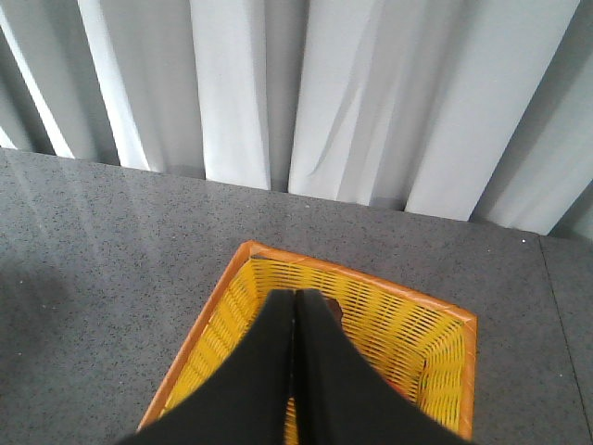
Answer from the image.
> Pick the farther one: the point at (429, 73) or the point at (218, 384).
The point at (429, 73)
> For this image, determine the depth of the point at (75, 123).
684mm
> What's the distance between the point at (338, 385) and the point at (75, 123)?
714mm
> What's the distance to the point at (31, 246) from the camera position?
606mm
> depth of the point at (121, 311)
556mm
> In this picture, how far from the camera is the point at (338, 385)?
71mm
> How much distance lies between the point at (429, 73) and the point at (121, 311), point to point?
467mm
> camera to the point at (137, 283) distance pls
583mm
